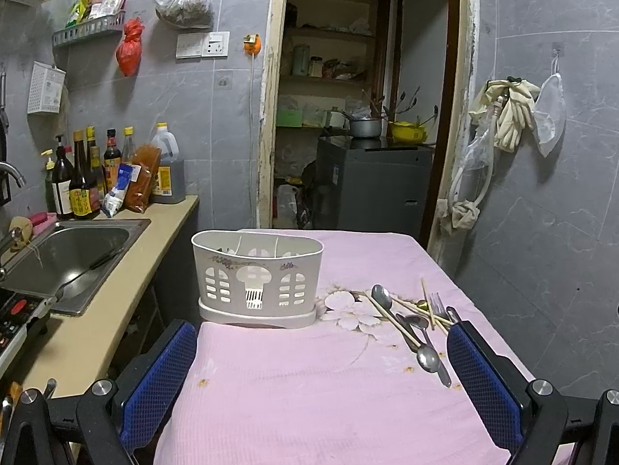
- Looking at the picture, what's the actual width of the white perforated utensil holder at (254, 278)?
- about 17 cm
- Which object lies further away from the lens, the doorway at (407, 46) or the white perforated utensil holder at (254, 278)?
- the doorway
